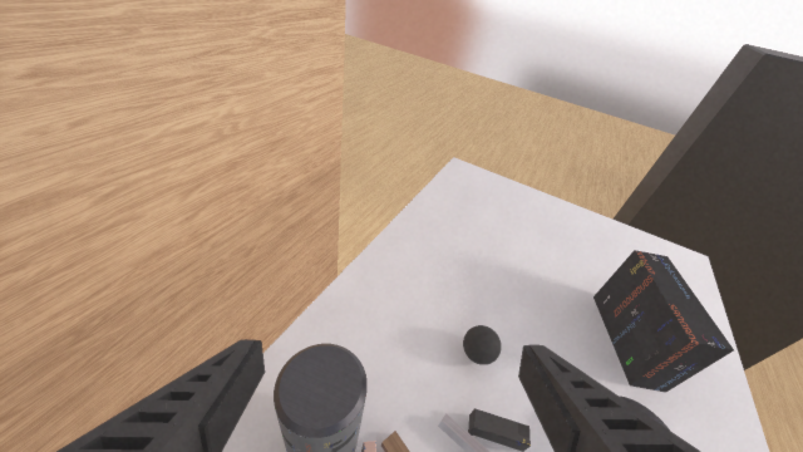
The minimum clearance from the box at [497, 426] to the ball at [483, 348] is 51 millimetres.
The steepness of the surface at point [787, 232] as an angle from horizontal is 90 degrees.
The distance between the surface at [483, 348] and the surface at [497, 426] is 75 millimetres.
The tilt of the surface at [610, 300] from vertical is 0 degrees.
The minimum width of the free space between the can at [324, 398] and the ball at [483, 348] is 141 millimetres.
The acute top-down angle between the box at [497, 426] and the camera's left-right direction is 14 degrees.
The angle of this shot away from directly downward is 49 degrees.
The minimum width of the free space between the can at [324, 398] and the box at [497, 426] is 112 millimetres.
